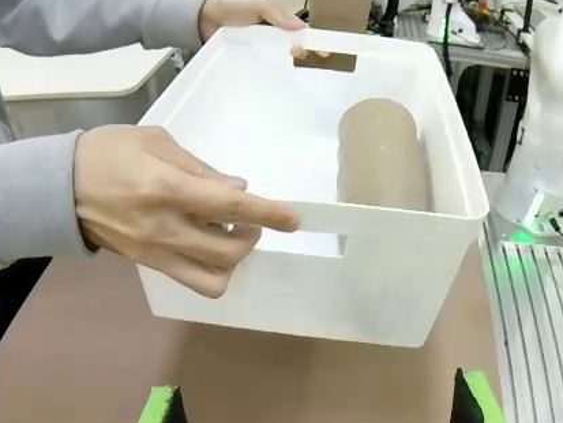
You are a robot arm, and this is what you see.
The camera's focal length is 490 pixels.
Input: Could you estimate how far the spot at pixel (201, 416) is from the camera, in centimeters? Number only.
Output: 47.5
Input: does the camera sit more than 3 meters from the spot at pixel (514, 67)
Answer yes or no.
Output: No.
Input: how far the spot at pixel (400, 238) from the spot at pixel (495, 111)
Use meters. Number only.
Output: 2.342
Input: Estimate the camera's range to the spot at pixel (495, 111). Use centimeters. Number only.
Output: 234.6
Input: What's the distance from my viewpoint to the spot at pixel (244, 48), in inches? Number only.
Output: 22.5
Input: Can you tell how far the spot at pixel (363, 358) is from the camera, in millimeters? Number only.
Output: 532
